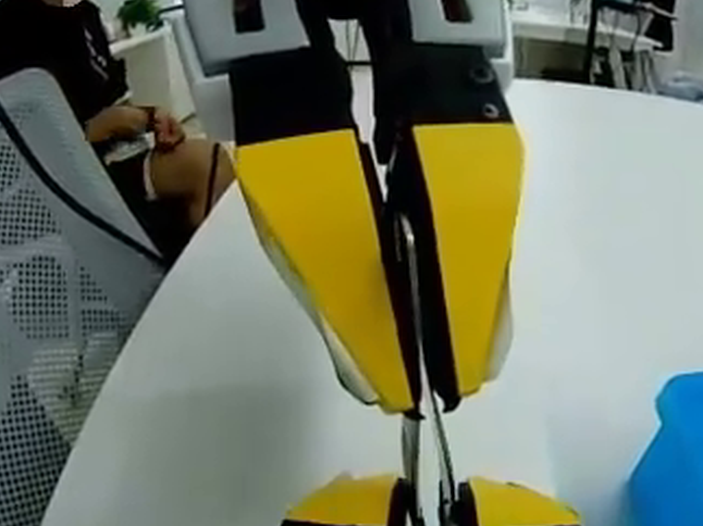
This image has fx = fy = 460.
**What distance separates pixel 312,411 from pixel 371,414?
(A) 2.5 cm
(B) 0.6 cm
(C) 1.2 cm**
(A) 2.5 cm

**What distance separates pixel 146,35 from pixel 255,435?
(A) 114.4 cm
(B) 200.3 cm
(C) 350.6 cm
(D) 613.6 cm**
(C) 350.6 cm

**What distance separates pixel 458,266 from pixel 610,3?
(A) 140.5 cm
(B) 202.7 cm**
(B) 202.7 cm

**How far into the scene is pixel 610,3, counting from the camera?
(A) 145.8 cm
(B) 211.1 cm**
(A) 145.8 cm

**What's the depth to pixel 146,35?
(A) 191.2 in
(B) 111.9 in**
(B) 111.9 in

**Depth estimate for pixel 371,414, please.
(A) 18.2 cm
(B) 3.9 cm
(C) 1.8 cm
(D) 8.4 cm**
(A) 18.2 cm

